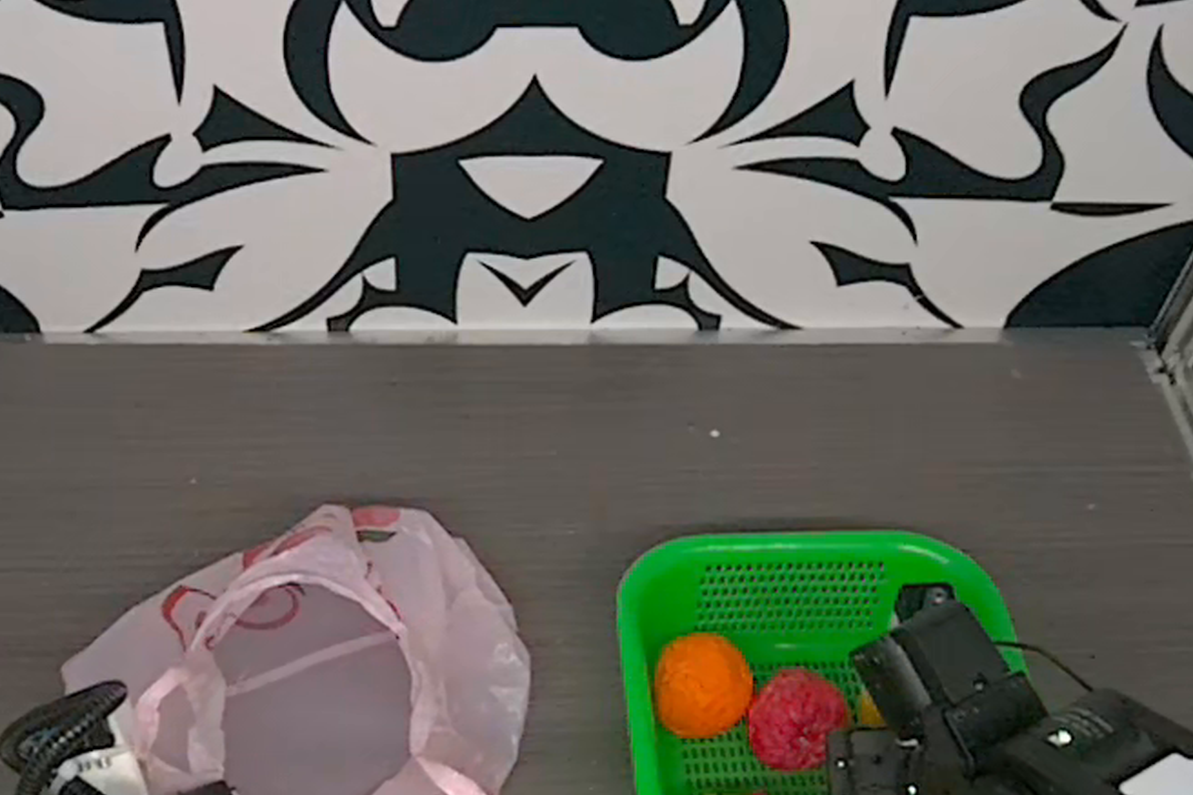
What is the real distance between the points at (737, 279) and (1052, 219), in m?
0.275
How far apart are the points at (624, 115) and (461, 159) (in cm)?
13.9
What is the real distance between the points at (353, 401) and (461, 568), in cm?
32.8
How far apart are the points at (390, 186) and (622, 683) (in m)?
0.488
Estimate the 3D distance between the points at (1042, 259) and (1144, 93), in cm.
16.9
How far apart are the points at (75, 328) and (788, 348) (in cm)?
66.4
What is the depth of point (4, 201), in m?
1.174
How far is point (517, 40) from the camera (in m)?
1.060
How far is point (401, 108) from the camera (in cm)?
111.7
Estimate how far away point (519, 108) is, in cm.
111.8
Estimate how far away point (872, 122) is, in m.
1.138
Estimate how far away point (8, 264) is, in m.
1.230
